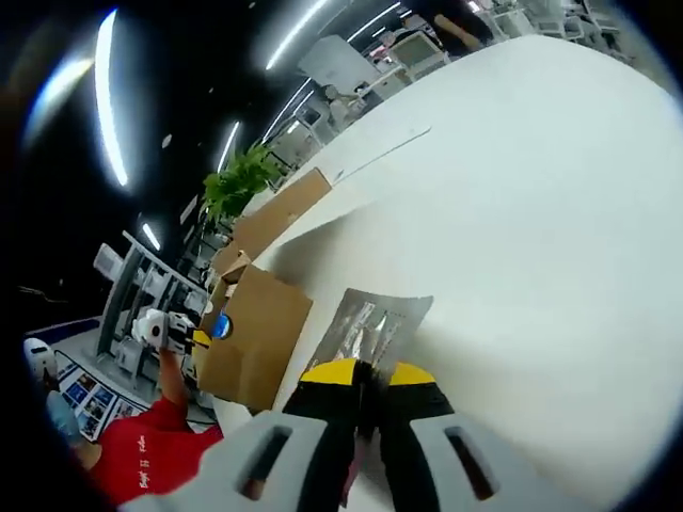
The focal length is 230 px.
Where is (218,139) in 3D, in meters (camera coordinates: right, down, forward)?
(-2.874, -2.462, 3.428)

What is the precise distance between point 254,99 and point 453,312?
5.079 meters

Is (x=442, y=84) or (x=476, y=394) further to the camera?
(x=442, y=84)

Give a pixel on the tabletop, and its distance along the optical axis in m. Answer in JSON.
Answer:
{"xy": [534, 213], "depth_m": 0.134}

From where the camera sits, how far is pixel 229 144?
12.801 feet

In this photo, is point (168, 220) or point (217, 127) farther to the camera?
point (168, 220)

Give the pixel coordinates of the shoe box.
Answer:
(255, 331)

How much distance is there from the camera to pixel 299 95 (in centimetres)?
413.9

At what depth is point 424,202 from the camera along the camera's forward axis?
0.243 meters

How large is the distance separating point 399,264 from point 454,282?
6.7 cm

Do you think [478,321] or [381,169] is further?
[381,169]

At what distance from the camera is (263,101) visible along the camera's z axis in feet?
11.842

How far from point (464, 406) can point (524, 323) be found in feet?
0.205

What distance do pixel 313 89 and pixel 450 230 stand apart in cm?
562.9

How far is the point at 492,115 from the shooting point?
23.0cm

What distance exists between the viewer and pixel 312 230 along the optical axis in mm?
468

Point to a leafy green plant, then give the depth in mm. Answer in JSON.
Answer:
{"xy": [241, 181], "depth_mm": 700}

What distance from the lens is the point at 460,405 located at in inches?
4.21

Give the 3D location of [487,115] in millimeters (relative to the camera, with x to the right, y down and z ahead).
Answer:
(186, -210, 239)

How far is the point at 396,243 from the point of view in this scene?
0.788ft
